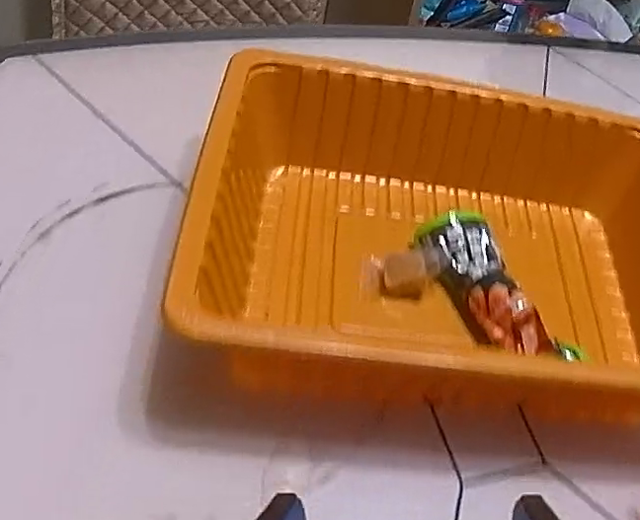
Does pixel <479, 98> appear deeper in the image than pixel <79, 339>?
Yes
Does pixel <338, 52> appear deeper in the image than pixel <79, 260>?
Yes
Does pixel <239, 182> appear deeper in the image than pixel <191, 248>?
Yes
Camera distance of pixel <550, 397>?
From where the picture was taken, pixel <550, 397> is about 33.5 centimeters away.
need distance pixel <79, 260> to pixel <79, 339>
Taking depth into account, pixel <79, 260> and pixel <79, 339> are 5.5 centimeters apart.
